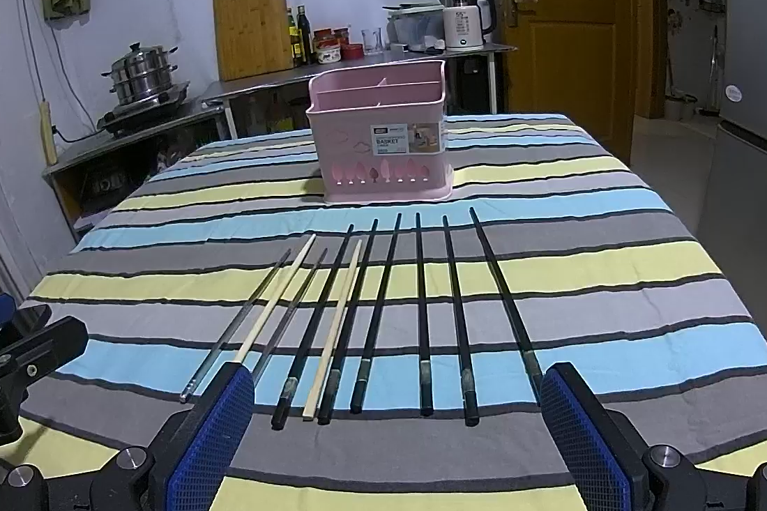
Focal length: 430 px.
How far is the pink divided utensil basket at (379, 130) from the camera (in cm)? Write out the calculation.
Physical span ~ 14.2 cm
Opposite edges: (314, 137), (445, 128)
Span in the image = sqrt((445 - 314)**2 + (137 - 128)**2) = 131 px
Depth = focal length * physical span / span in the image = 430 * 14.2 / 131 = 46.6 cm
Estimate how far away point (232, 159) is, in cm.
67.0
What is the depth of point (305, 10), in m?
1.60
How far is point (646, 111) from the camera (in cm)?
293.3
